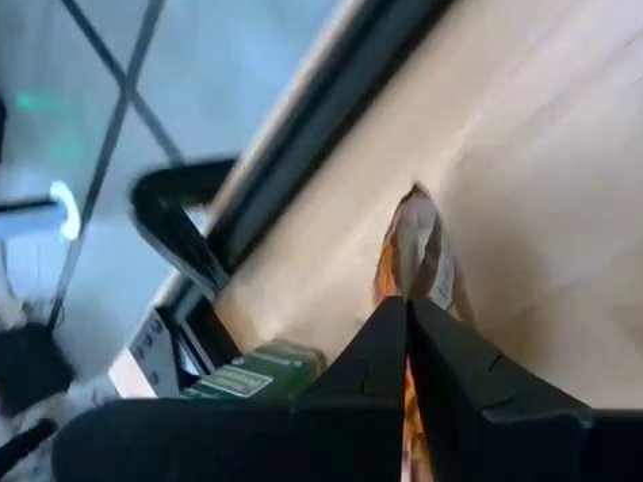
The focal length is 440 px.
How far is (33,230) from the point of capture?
2541mm

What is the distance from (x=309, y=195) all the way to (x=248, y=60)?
1304mm

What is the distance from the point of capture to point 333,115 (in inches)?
6.91

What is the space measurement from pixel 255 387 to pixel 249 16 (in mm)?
1364

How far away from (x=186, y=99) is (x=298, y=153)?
1564 mm

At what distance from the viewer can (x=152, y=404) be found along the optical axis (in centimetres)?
3.9

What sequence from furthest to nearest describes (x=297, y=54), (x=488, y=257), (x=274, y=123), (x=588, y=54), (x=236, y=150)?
(x=236, y=150), (x=297, y=54), (x=274, y=123), (x=488, y=257), (x=588, y=54)

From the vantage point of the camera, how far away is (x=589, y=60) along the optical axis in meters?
0.125

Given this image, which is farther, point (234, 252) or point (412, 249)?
point (234, 252)

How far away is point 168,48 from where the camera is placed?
5.247 feet

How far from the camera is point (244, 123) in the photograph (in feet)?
4.771

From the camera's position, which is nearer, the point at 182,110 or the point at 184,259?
the point at 184,259

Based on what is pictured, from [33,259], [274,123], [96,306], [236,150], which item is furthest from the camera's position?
[33,259]

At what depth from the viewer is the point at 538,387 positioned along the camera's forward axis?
0.061 metres

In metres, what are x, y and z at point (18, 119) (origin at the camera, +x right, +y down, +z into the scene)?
(-1.668, -0.669, 2.550)

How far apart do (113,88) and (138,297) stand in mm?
945

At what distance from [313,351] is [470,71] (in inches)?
6.12

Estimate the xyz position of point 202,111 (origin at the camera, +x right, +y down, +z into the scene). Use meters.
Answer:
(-0.412, -0.451, 1.569)

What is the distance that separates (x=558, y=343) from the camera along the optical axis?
0.152m

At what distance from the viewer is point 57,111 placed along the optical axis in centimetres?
223.8

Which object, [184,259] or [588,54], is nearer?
[588,54]

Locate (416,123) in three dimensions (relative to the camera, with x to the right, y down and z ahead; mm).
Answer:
(36, -45, 165)

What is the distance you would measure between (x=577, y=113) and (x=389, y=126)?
68mm
